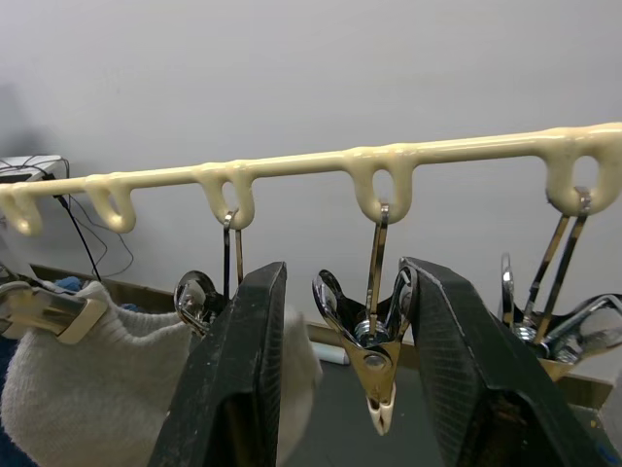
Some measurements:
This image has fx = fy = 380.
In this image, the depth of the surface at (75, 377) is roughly 14.5 centimeters.
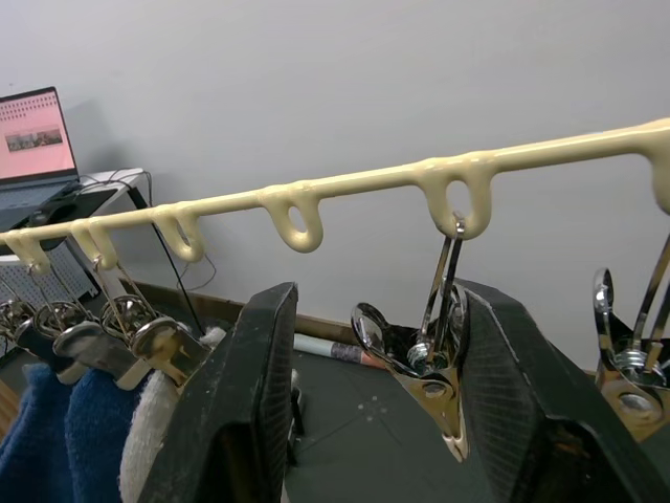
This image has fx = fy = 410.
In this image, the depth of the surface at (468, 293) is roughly 8.9 centimeters.
